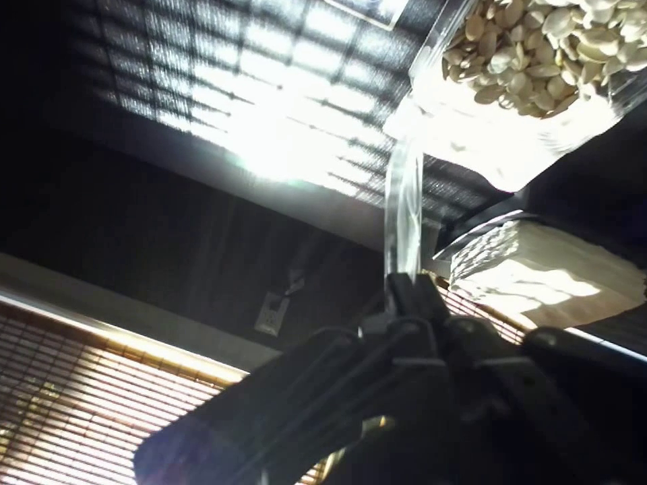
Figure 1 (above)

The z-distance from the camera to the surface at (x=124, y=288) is 1.352 m.
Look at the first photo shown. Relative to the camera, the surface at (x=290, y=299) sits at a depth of 1.490 m.
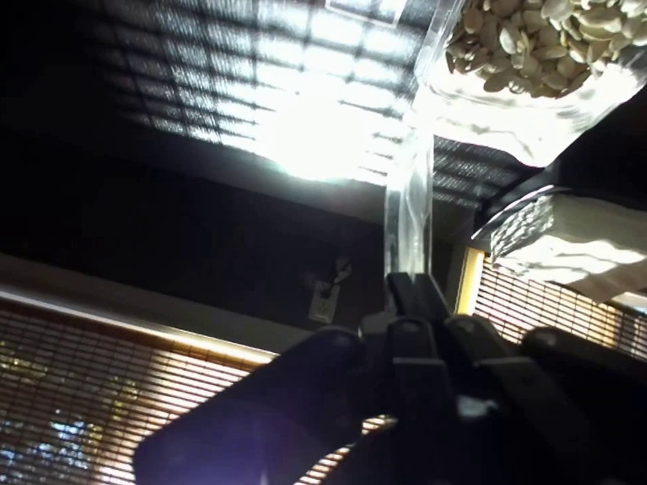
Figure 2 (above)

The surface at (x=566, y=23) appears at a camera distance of 0.327 m.
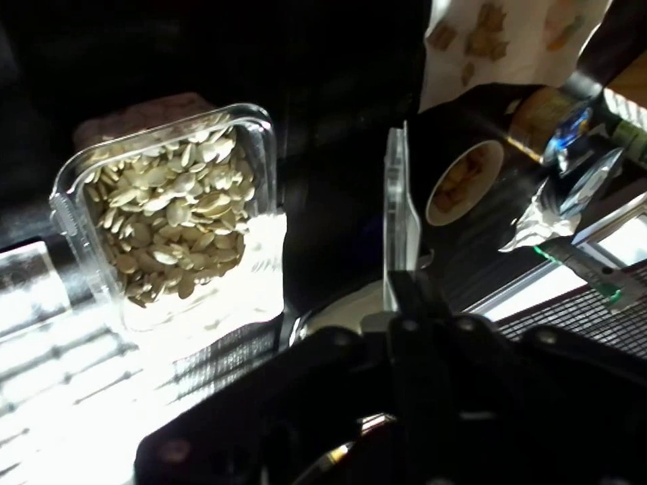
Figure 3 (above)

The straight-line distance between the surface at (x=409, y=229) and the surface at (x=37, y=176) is 0.280 m.
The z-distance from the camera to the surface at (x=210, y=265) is 0.431 m.
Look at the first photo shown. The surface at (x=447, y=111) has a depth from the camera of 0.500 m.
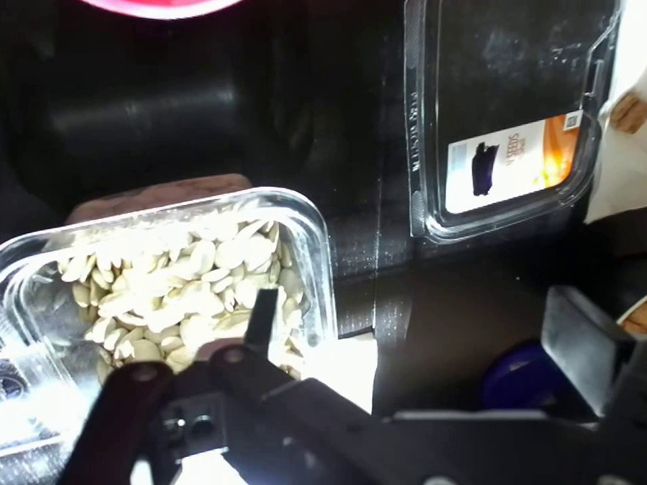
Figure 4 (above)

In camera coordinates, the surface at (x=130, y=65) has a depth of 0.222 m.
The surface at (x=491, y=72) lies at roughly 0.274 m from the camera.
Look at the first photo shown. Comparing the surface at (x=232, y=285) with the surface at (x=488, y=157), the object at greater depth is the surface at (x=232, y=285).
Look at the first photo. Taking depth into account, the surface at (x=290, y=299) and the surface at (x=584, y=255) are 0.993 m apart.
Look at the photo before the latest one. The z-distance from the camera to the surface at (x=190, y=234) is 0.402 m.
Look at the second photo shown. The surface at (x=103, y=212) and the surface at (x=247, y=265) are 0.467 m apart.
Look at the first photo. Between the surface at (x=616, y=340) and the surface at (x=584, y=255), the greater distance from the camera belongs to the surface at (x=616, y=340).
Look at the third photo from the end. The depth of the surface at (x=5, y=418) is 1.460 m.
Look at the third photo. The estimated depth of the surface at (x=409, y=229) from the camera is 0.172 m.
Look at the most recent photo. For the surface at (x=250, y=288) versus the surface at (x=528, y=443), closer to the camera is the surface at (x=528, y=443).
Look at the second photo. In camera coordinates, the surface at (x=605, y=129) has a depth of 0.507 m.
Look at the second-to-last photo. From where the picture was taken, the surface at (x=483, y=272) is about 1.062 m away.
